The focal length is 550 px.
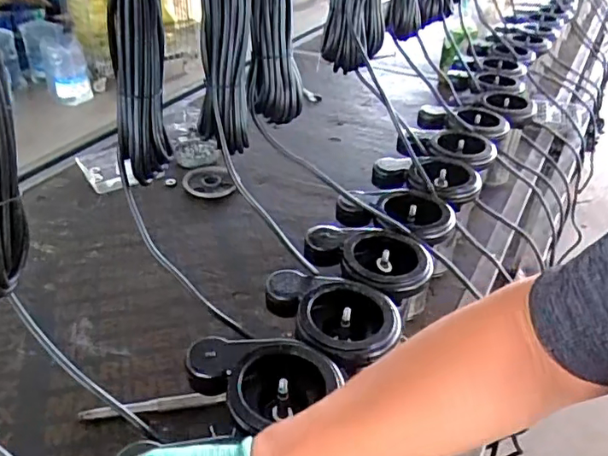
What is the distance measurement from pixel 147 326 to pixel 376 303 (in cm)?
38.7

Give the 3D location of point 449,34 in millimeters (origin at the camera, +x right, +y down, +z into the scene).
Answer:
(440, -587, 1705)

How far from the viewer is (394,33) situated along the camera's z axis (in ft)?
3.511

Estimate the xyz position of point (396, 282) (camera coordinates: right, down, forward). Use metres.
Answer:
(0.113, 0.066, 0.682)

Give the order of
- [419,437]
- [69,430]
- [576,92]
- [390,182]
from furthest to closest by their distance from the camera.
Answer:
[576,92] → [390,182] → [69,430] → [419,437]

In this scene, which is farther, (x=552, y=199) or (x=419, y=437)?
(x=552, y=199)

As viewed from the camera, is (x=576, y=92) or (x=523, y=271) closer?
(x=523, y=271)

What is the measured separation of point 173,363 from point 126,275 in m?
0.228

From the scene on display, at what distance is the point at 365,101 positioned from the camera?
5.077 feet

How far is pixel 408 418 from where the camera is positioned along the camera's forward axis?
39.5 cm

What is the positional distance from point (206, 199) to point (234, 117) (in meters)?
0.519

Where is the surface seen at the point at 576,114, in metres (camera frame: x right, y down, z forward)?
(0.751, -0.315, 1.578)

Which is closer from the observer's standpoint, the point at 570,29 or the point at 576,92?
the point at 576,92

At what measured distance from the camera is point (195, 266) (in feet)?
3.130

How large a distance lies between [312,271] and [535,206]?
688 mm

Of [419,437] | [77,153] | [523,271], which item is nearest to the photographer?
[419,437]

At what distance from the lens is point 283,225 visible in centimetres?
105.3

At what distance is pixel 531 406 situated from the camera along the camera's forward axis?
40.6cm

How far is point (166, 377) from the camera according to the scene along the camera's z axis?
0.747 metres

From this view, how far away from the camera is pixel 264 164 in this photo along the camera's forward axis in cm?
122.2

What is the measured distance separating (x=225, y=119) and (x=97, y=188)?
0.612 m

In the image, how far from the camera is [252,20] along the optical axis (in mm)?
659

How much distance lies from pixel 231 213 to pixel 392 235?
43.7 centimetres
